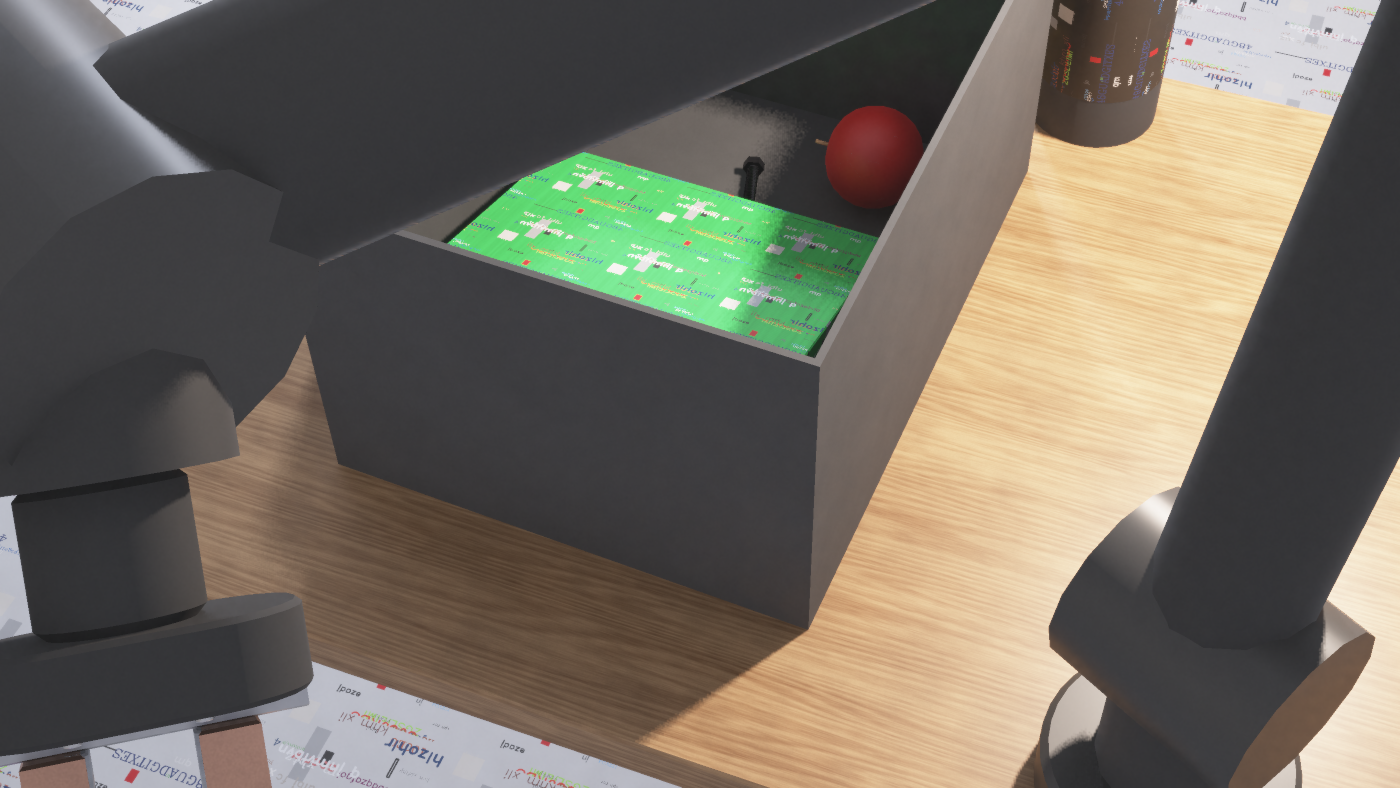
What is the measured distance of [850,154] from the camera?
1239 millimetres

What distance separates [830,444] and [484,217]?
29.4 cm

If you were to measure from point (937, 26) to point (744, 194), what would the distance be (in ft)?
0.54

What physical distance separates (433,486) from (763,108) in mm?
390

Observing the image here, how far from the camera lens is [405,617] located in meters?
1.08

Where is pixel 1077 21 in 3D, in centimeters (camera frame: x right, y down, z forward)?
(24.3, -24.0, 125.2)

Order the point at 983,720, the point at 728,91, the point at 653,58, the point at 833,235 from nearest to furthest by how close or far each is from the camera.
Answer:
the point at 653,58 < the point at 983,720 < the point at 833,235 < the point at 728,91

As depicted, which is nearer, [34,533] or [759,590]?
[34,533]

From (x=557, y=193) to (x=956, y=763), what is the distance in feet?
1.39

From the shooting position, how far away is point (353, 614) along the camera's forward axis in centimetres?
108.5

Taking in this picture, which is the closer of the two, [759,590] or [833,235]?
[759,590]

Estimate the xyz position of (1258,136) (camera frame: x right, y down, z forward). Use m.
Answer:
(0.381, -0.176, 1.327)

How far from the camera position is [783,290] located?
1.12m

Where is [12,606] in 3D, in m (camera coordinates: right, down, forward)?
(-0.675, 0.209, 1.910)

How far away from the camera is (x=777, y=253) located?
45.53 inches

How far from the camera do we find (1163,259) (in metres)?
1.25

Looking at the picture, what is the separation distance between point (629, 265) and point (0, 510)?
1.11 meters

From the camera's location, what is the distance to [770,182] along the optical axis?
1301mm

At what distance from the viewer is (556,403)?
3.334ft

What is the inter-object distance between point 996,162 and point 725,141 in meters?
0.22

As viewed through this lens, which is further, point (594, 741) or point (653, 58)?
point (594, 741)

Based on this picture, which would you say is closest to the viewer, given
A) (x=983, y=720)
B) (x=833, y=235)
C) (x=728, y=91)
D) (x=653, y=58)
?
(x=653, y=58)

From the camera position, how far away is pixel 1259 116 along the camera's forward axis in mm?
1340
